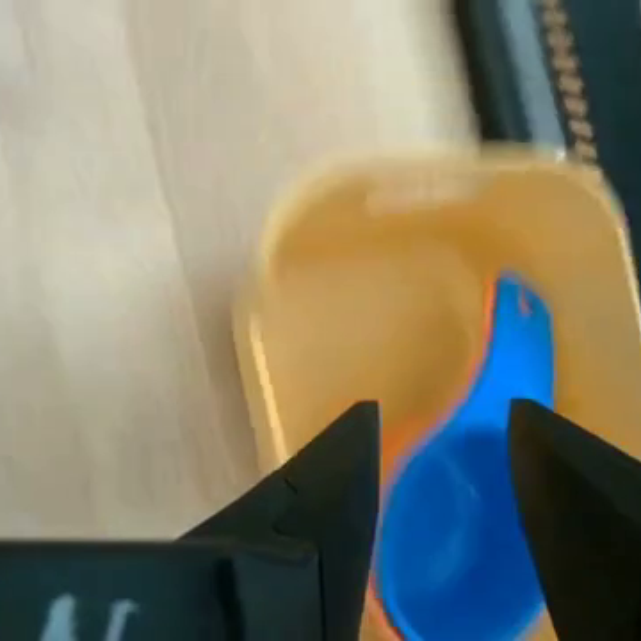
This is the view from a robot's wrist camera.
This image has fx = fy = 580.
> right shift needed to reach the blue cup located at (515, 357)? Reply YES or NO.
YES
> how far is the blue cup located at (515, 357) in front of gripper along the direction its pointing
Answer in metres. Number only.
0.096
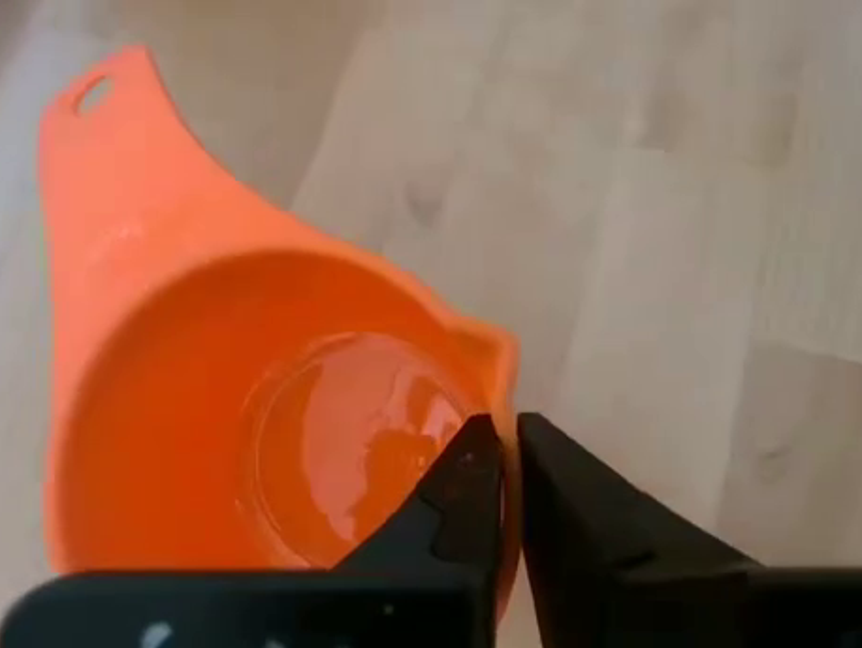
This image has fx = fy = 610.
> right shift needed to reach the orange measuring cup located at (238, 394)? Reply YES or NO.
NO
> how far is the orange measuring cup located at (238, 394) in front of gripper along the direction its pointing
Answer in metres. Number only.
0.018
